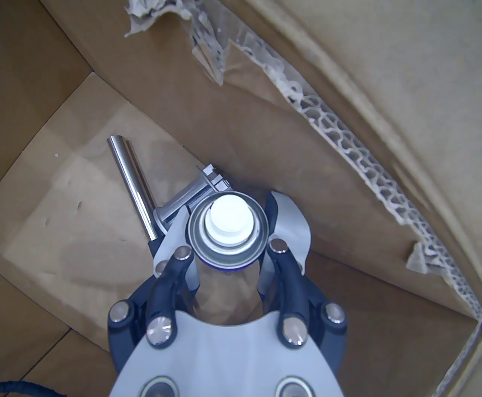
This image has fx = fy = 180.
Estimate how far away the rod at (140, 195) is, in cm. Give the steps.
Actual span ≈ 10.0 cm
Edges: (115, 135), (158, 237)
Apparent span = √((158 - 115)² + (237 - 135)²) = 111 px
Distance = focal length × actual span / apparent span = 180 × 10.0 / 111 = 16.2 cm
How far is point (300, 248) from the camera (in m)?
0.090
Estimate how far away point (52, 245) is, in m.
0.163
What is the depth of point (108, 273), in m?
0.172
